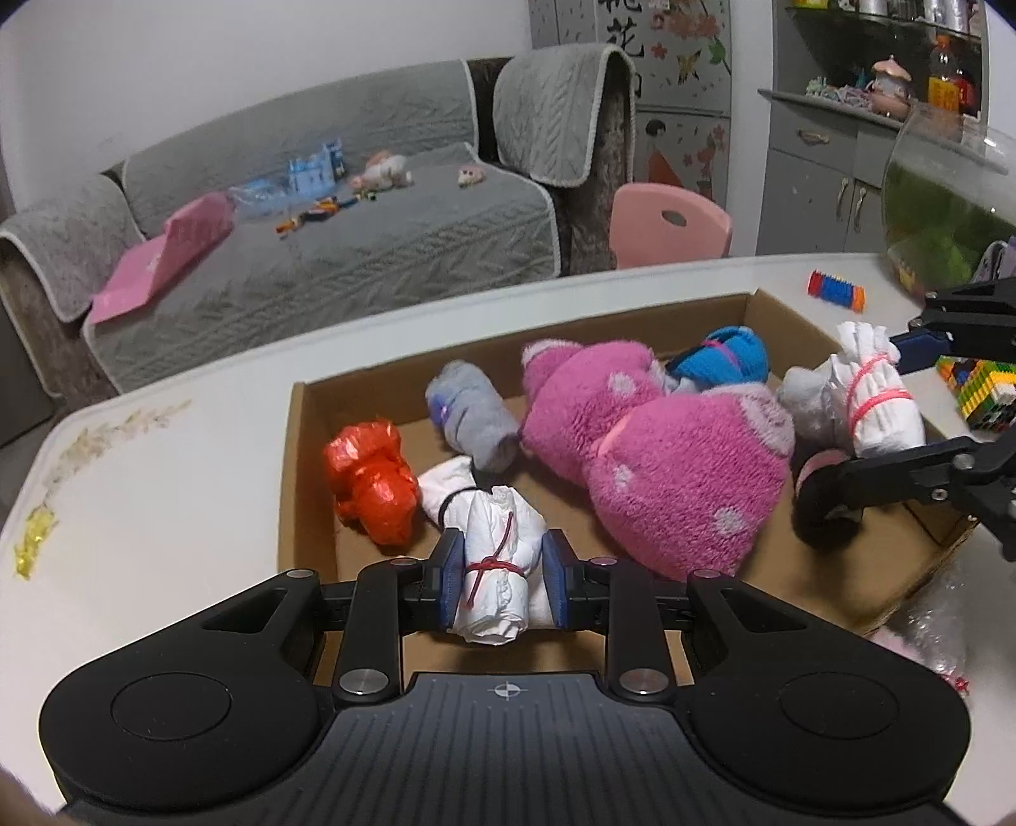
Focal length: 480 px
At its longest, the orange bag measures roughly 2in.
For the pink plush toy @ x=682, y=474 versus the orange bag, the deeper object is the orange bag.
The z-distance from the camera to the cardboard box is 7in.
